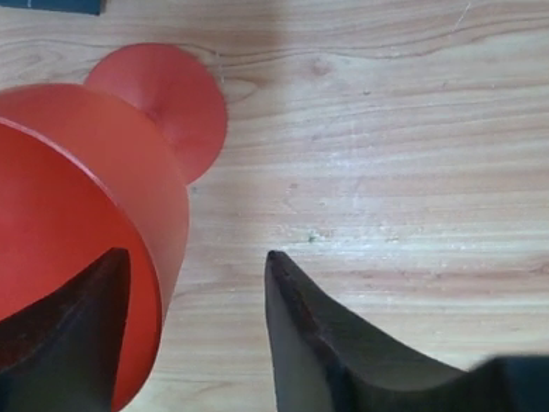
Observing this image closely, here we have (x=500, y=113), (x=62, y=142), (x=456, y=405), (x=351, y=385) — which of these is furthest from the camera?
(x=500, y=113)

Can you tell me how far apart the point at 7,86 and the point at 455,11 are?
8.51 inches

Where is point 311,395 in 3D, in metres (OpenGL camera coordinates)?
(0.005, -0.026, -0.076)

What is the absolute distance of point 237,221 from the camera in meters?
0.29

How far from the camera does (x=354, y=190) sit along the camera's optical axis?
0.928ft

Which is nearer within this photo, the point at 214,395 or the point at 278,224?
the point at 278,224

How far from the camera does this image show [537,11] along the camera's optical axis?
0.827ft

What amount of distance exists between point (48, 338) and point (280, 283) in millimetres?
51

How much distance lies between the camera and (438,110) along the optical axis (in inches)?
10.56

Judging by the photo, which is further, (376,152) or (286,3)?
(376,152)

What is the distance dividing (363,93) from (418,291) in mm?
113

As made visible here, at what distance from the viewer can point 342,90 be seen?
26.4cm

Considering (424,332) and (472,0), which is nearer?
(472,0)

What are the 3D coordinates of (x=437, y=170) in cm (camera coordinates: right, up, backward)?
(8.0, 1.8, -27.9)

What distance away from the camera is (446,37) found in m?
0.26

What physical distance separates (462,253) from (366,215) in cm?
5.5

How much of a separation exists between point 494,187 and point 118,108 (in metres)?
0.20

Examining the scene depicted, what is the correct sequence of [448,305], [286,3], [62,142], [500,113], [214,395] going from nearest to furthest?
[62,142], [286,3], [500,113], [448,305], [214,395]

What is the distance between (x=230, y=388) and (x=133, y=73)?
0.19 meters

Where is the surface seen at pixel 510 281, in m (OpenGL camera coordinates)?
(0.124, -0.040, -0.303)

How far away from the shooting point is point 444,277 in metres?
0.30

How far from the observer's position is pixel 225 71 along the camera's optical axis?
0.26m

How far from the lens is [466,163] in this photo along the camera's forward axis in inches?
10.96
